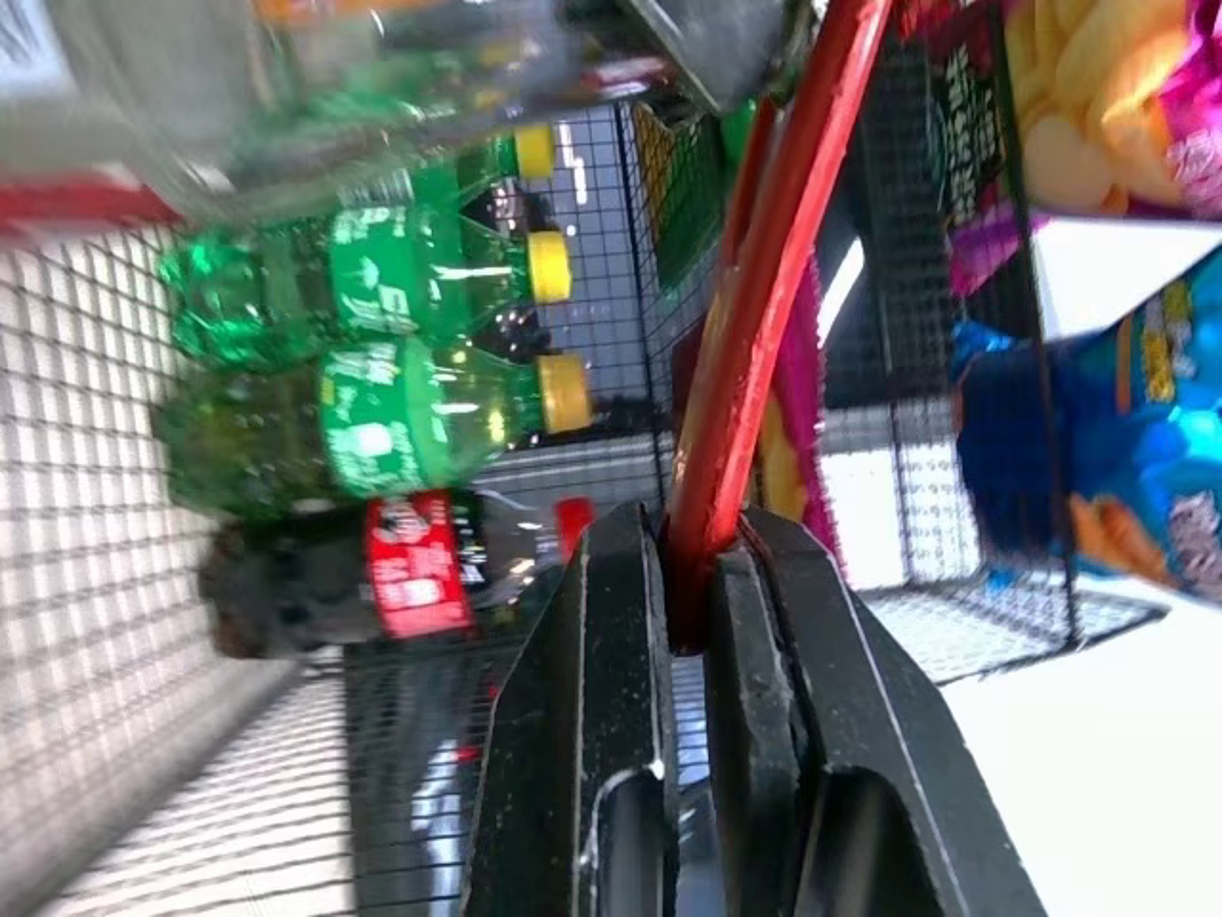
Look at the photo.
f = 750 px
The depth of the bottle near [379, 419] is 26.9 centimeters.
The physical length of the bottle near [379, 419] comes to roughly 15.9 centimeters.
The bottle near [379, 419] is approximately 5.7 centimeters in width.
